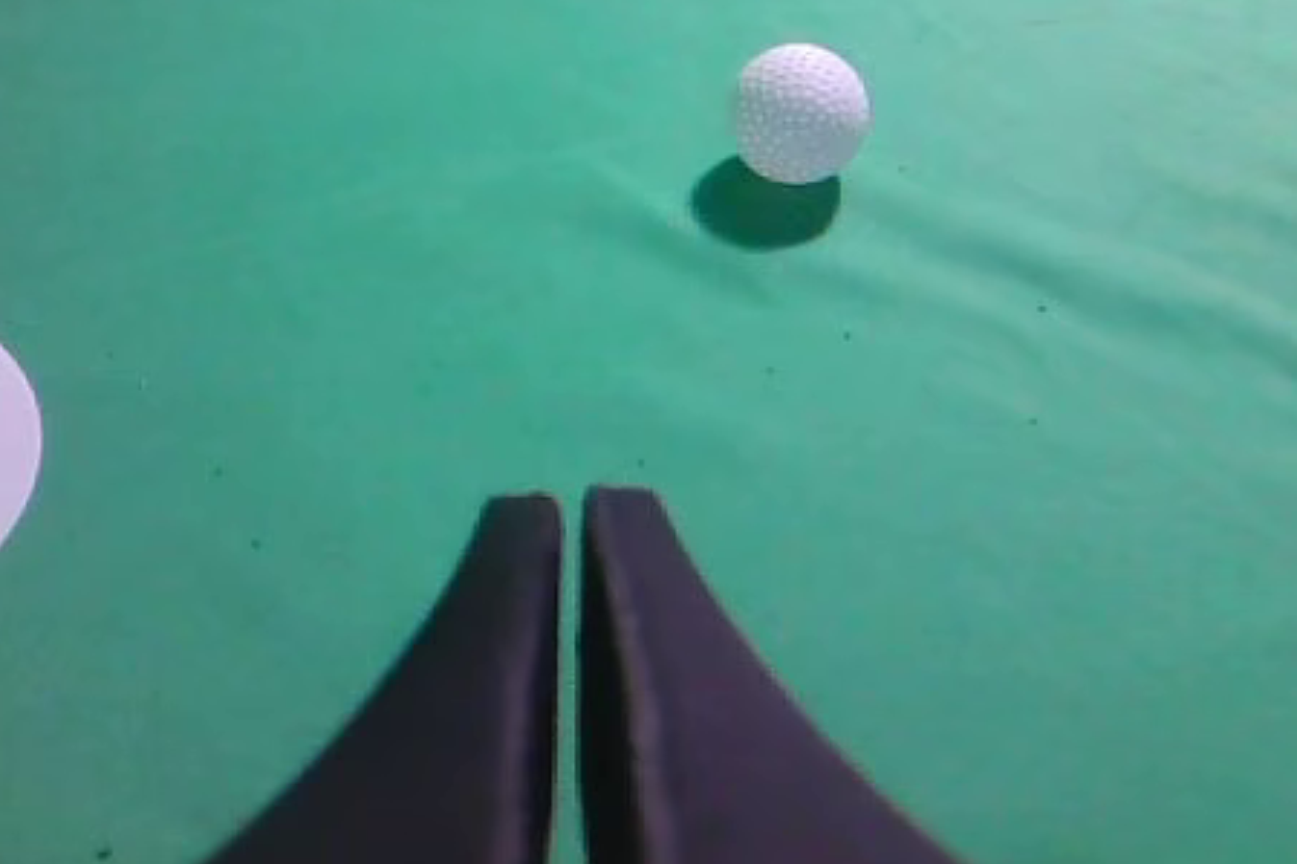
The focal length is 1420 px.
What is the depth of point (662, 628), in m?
0.093
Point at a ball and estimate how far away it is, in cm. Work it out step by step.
Position in the image: (804, 108)
Edge pixels: (803, 44), (803, 183)
Span in pixels = 183 - 44 = 139 px
Real span ≈ 3.9 cm
Distance = focal length · real span / span in pixels = 1420 · 3.9 / 139 = 39.8 cm
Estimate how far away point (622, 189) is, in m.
0.420
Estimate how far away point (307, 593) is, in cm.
31.3
